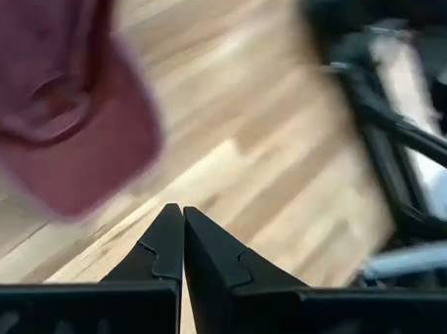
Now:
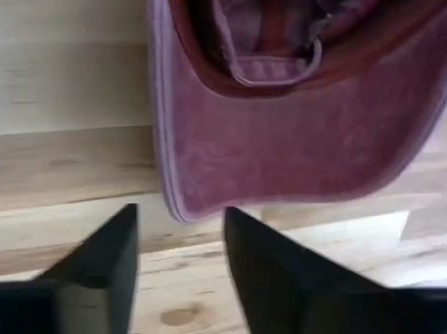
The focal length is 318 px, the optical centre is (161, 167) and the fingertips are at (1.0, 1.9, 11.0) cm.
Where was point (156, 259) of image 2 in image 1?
[83, 258]
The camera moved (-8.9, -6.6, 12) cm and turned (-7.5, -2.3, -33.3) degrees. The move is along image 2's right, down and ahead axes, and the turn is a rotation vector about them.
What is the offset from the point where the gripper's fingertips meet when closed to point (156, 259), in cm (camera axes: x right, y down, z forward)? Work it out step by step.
Same point in image 1: (83, 258)
Lens distortion: small
Without the rotation = (83, 258) rotated by (7.5, 2.3, 33.3) degrees = (73, 164)
Disparity in y = 164 - 259 = -95 px
Pixels from centre = 164 - 167 = -3 px
Depth = (focal length · move down - pixels from centre · move ahead) / disparity = (318 · (-6.6) - (-3) · 12) / (-95) = (-2098.8 - (-36)) / (-95) = -2062.8 / (-95) = 21.7 cm
Right of the camera = (x - centre x) · depth / focal length = (156 - 161) · 21.7 / 318 = -0.3 cm
Down from the camera = (y - centre y) · depth / focal length = (259 - 167) · 21.7 / 318 = 6.3 cm
From the fingertips = (right, down, depth) - fingertips = (-0.3, 6.3, 21.7) - (1.0, 1.9, 11.0) = (-1.3, 4.4, 10.7) cm
Between the fingers? no
